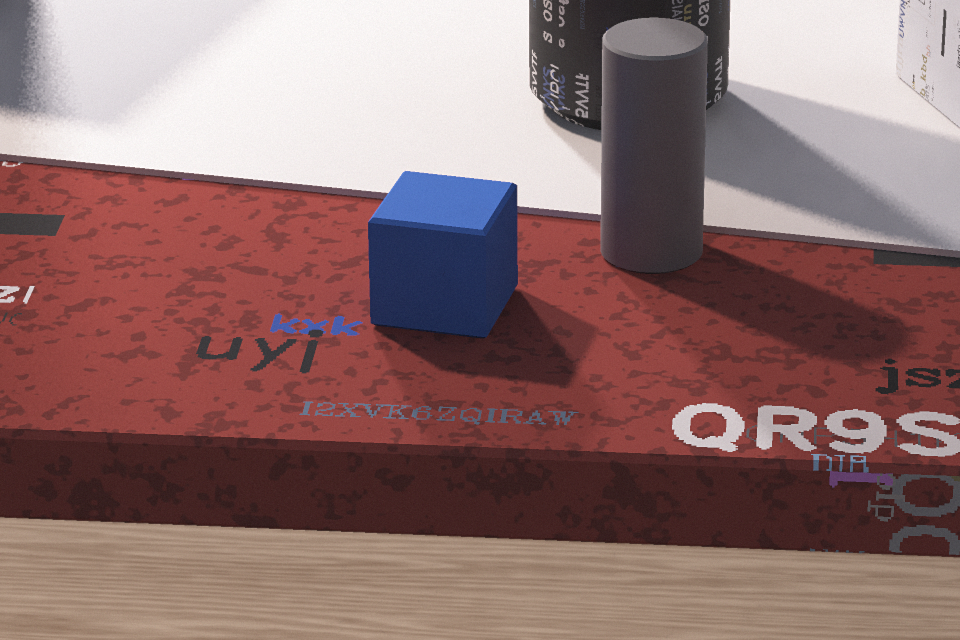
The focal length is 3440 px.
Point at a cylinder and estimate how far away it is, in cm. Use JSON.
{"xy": [653, 144], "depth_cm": 97.5}
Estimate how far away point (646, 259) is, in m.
0.992
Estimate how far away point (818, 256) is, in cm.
100.4
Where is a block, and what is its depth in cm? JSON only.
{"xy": [443, 254], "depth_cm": 95.0}
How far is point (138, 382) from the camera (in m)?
0.939
